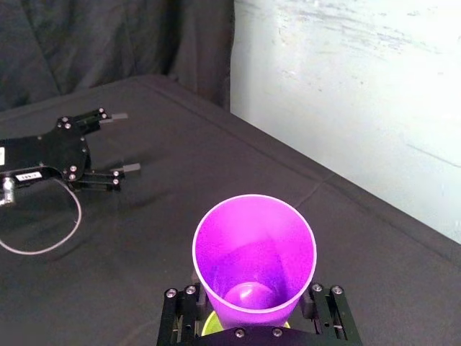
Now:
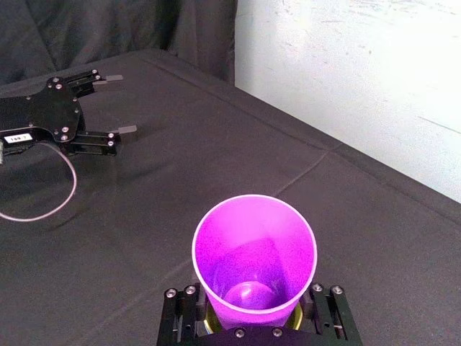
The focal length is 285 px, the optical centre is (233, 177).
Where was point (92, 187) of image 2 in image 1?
[95, 216]
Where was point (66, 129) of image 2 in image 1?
[74, 168]
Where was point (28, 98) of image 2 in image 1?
[39, 138]
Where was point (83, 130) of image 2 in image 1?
[89, 169]
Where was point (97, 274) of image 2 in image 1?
[99, 305]
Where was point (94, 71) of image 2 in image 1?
[100, 110]
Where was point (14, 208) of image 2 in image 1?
[18, 240]
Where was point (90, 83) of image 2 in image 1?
[96, 122]
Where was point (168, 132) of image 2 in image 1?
[168, 161]
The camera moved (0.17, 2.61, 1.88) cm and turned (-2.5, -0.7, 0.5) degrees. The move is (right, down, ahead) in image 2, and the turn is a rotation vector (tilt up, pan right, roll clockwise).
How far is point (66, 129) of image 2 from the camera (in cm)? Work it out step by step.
Match in image 1: (74, 168)
Lens distortion: small
Corrected for the turn = (74, 168) rotated by (2.5, 0.7, -0.5) degrees = (78, 157)
Shift in y = 157 - 129 = 28 px
Pixels from centre = 157 - 177 = -20 px
Depth = (focal length * move down - pixels from centre * move ahead) / shift = (285 * 2.61 - (-20) * 1.88) / 28 = (743.85 - (-37.6)) / 28 = 781.45 / 28 = 27.9 cm
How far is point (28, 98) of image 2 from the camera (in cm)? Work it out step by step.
Match in image 1: (39, 138)
Lens distortion: small
Corrected for the turn = (39, 138) rotated by (2.5, 0.7, -0.5) degrees = (42, 127)
Shift in y = 127 - 98 = 29 px
Pixels from centre = 127 - 177 = -50 px
Depth = (focal length * move down - pixels from centre * move ahead) / shift = (285 * 2.61 - (-50) * 1.88) / 29 = (743.85 - (-94)) / 29 = 837.85 / 29 = 28.9 cm
